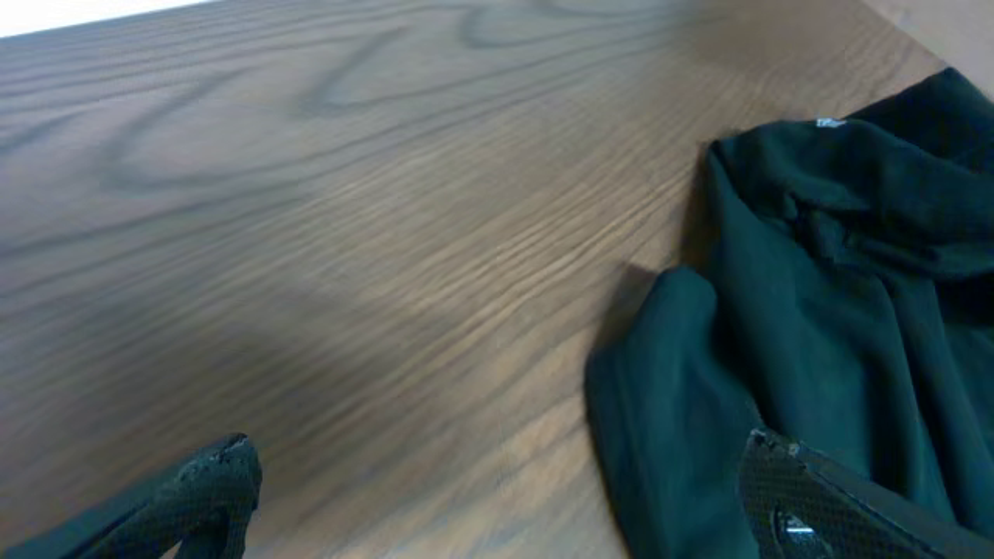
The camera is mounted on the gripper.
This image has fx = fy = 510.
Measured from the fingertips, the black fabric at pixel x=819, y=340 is 0.232 meters away.
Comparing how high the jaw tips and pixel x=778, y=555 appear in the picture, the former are higher.
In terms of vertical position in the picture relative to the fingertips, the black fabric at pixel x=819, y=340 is further up.
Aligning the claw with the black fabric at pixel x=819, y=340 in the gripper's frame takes 0.165 meters right and 0.070 meters down.
